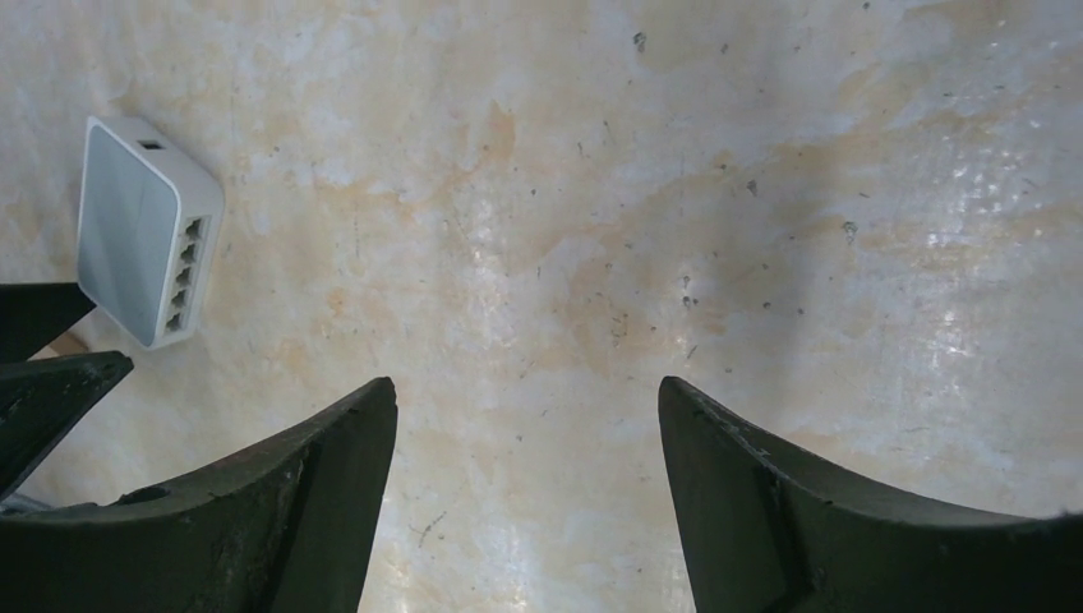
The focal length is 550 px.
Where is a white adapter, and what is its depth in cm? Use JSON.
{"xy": [152, 201], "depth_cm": 25.5}
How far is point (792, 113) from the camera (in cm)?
15.7
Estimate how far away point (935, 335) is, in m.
0.16
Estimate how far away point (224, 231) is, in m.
0.27
